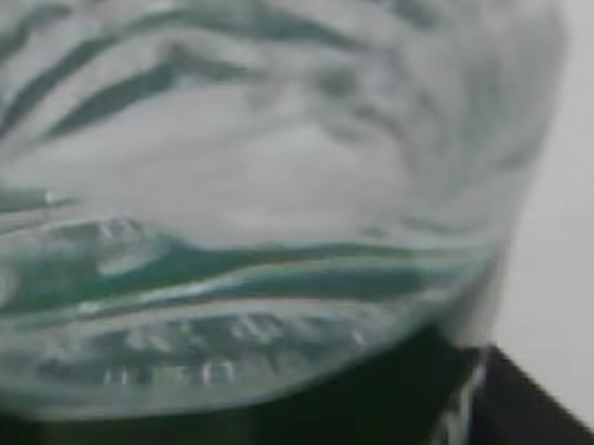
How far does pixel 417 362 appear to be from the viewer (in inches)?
4.44

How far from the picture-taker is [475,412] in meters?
0.100

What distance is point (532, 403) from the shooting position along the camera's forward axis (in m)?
0.103

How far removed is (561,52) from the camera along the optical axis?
1.362ft

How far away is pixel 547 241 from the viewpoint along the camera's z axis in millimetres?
349
